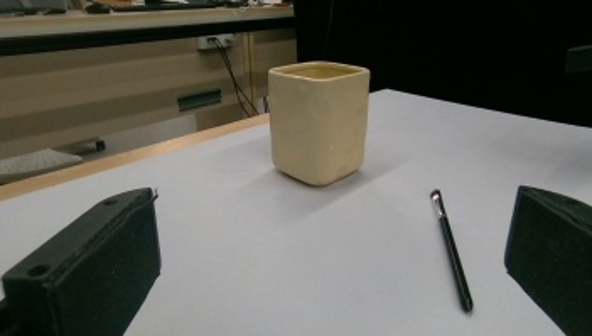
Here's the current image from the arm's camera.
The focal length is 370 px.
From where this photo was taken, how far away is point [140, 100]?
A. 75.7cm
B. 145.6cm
B. 145.6cm
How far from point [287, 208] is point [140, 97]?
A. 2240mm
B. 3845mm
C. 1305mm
C. 1305mm
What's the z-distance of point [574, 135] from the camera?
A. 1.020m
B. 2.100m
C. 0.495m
C. 0.495m
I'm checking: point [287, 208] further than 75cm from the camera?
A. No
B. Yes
A. No
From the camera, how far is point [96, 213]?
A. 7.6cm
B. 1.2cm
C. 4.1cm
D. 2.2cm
A. 7.6cm
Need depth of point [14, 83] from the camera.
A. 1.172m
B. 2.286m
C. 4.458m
A. 1.172m
